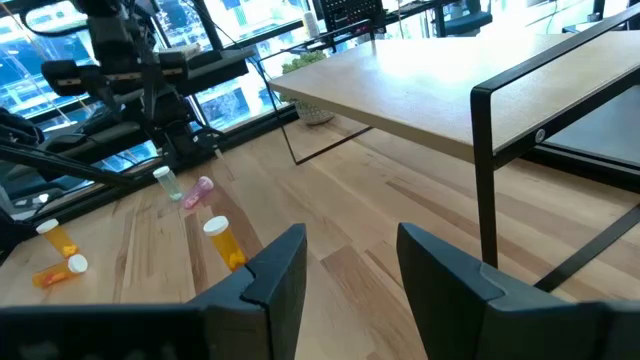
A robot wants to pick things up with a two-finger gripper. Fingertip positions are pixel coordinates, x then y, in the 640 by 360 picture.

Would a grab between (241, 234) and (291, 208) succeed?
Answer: No

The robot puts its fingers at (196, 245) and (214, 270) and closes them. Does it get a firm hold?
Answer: No

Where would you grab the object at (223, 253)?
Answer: [[207, 255], [245, 233]]

